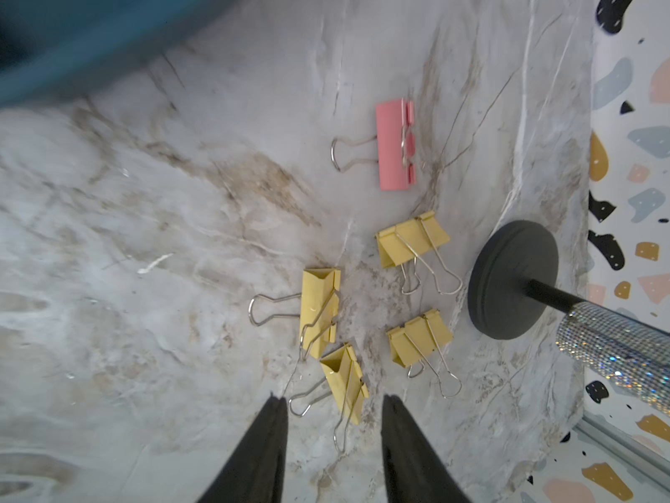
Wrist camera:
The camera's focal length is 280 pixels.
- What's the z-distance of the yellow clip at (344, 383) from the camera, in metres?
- 0.200 metres
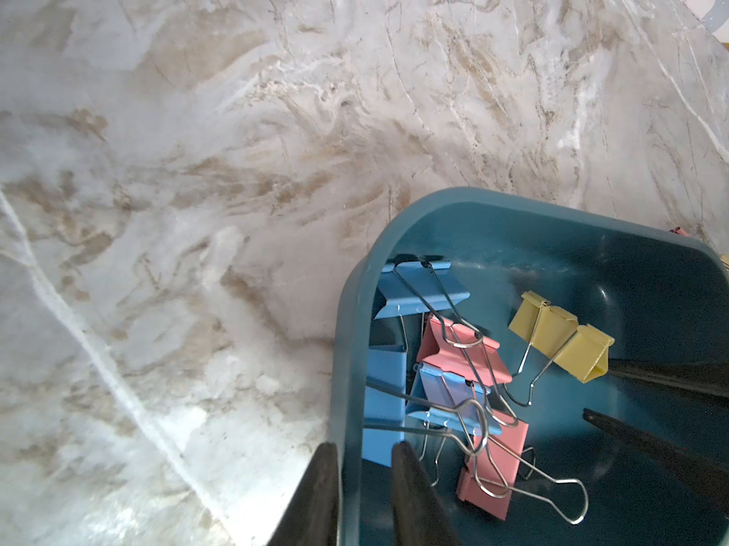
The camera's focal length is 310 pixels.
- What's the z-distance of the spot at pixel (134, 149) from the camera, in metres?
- 0.136 metres
